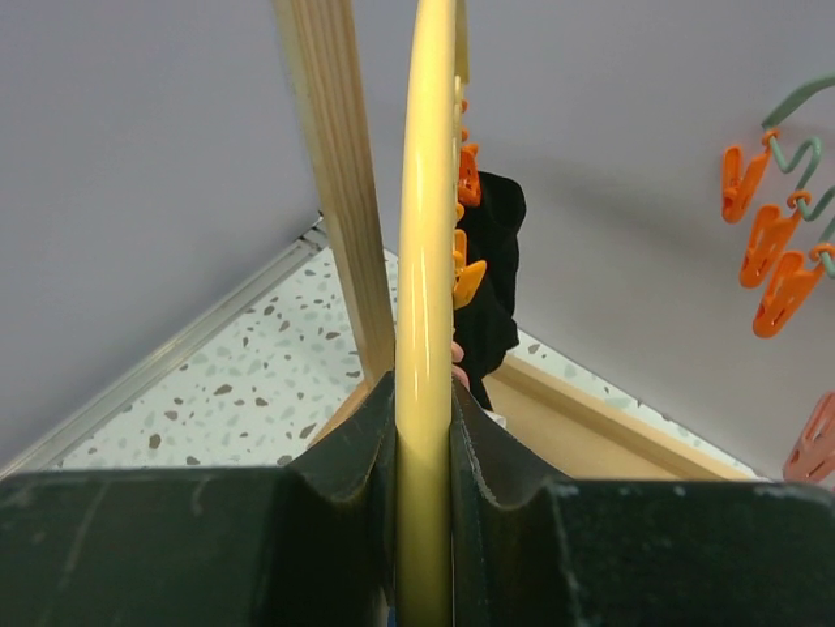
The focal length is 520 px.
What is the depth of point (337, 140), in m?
0.344
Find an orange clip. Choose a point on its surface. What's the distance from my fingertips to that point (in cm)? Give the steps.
Where the fingertips would meet: pixel (423, 383), depth ≈ 14.9 cm
Orange clip: pixel (737, 192), depth ≈ 39.9 cm
Forward = object depth − fingertip depth = 39.9 − 14.9 = 25.0 cm
Right of the fingertips ≈ 24.5 cm
Down from the fingertips ≈ -11.9 cm
Distance = √(forward² + right² + down²) = √(25.0² + 24.5² + (-11.9)²) = 37.0 cm
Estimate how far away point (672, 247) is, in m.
0.485
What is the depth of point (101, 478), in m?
0.034
